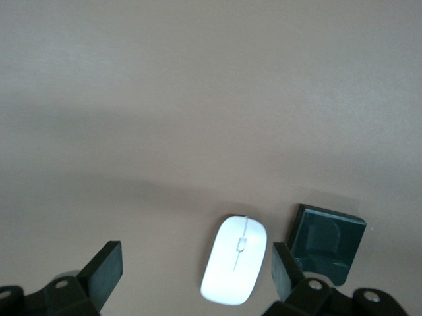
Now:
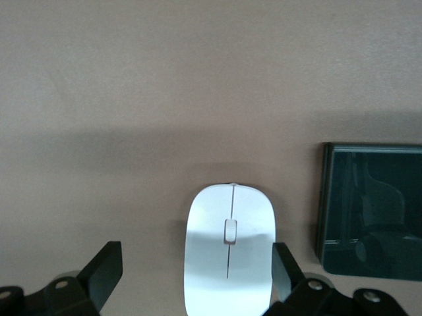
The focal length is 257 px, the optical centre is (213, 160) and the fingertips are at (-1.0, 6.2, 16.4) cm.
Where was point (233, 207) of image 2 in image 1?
[245, 231]
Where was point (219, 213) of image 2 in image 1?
[236, 233]
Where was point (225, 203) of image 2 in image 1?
[240, 228]
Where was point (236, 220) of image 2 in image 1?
[246, 238]
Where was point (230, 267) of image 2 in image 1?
[236, 265]
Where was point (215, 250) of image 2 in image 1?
[230, 254]
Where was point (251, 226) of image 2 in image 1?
[253, 243]
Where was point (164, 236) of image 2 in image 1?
[196, 242]
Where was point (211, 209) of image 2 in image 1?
[232, 230]
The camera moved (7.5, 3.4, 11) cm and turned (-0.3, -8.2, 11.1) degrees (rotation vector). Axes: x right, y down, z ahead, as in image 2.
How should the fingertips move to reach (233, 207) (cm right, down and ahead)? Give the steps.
In image 1: (245, 231)
Lens distortion: small
Corrected for the turn = (245, 231) rotated by (0.3, 8.2, -11.1) degrees = (297, 220)
Disparity in x = 297 - 233 = 64 px
Pixels from centre = 297 - 213 = 84 px
Depth = (focal length · move right - pixels from centre · move ahead) / disparity = (257 · 7.5 - 84 · 11) / 64 = (1927.5 - 924) / 64 = 1003.5 / 64 = 15.7 cm
Right of the camera = (x - centre x) · depth / focal length = (233 - 213) · 15.7 / 257 = 1.2 cm
Down from the camera = (y - centre y) · depth / focal length = (207 - 160) · 15.7 / 257 = 2.9 cm
Offset = (right, down, depth) - fingertips = (1.2, 2.9, 15.7) - (-1.0, 6.2, 16.4) = (2.2, -3.3, -0.7) cm
Between the fingers? no
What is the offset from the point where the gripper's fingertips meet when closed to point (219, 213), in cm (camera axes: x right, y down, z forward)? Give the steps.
In image 1: (236, 233)
Lens distortion: small
Corrected for the turn = (236, 233) rotated by (0.3, 8.2, -11.1) degrees = (288, 224)
Disparity in x = 288 - 219 = 69 px
Pixels from centre = 288 - 213 = 75 px
Depth = (focal length · move right - pixels from centre · move ahead) / disparity = (257 · 7.5 - 75 · 11) / 69 = (1927.5 - 825) / 69 = 1102.5 / 69 = 16.0 cm
Right of the camera = (x - centre x) · depth / focal length = (219 - 213) · 16.0 / 257 = 0.4 cm
Down from the camera = (y - centre y) · depth / focal length = (213 - 160) · 16.0 / 257 = 3.3 cm
Offset = (right, down, depth) - fingertips = (0.4, 3.3, 16.0) - (-1.0, 6.2, 16.4) = (1.4, -2.9, -0.4) cm
Between the fingers? no
